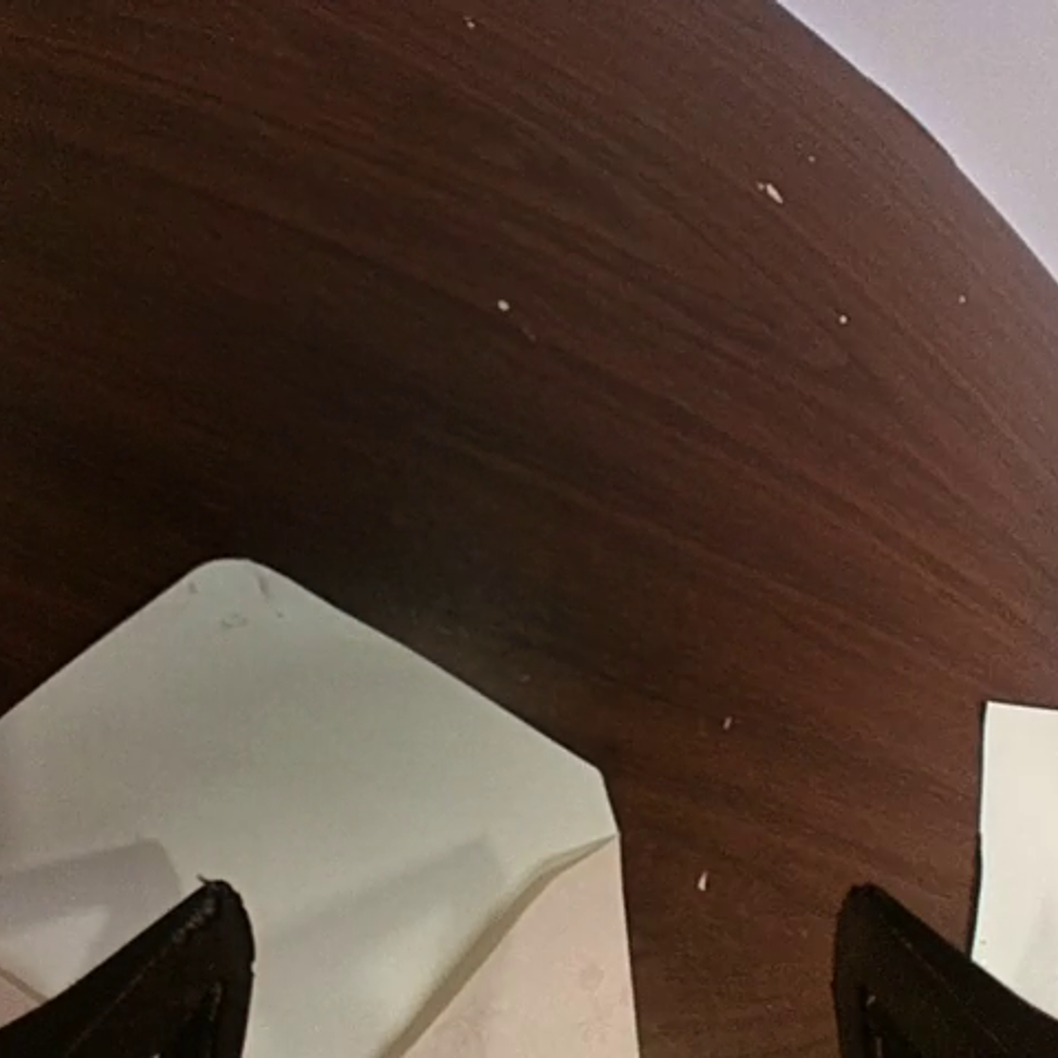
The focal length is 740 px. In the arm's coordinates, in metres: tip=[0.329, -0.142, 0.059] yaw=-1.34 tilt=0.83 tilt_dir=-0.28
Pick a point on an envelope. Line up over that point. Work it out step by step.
Envelope: at (415, 847)
Going straight down, the gripper lands at: (416, 876)
Error right in the image ≈ -0.001 m
Error up in the image ≈ 0.006 m
Image right, in the arm's axes = (cos(yaw), sin(yaw)) = (cos(-1.34), sin(-1.34)) = (0.229, -0.973)
Image up, in the arm's axes = (-sin(yaw), cos(yaw)) = (0.973, 0.229)
Move = error right × image right + error up × image up = -0.001 × (0.229, -0.973) + 0.006 × (0.973, 0.229) = (0.006, 0.002) m
New position = tip + move = (0.329, -0.142) + (0.006, 0.002) = (0.335, -0.140) m
Distance to move = √(0.006² + 0.002²) = 0.006 m
Lined up to begin with (within 0.02 m)? 0.006 < 0.02, so yes
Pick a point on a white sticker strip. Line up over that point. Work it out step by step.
White sticker strip: at (1052, 765)
Going straight down, the gripper lands at: (416, 876)
Error right in the image ≈ 0.295 m
Error up in the image ≈ 0.007 m
Image right, in the arm's axes = (cos(yaw), sin(yaw)) = (cos(-1.34), sin(-1.34)) = (0.229, -0.973)
Image up, in the arm's axes = (-sin(yaw), cos(yaw)) = (0.973, 0.229)
Move = error right × image right + error up × image up = 0.295 × (0.229, -0.973) + 0.007 × (0.973, 0.229) = (0.074, -0.285) m
New position = tip + move = (0.329, -0.142) + (0.074, -0.285) = (0.403, -0.427) m
Distance to move = √(0.074² + (-0.285)²) = 0.294 m
Lined up to begin with (within 0.02 m)? 0.294 ≥ 0.02, so no
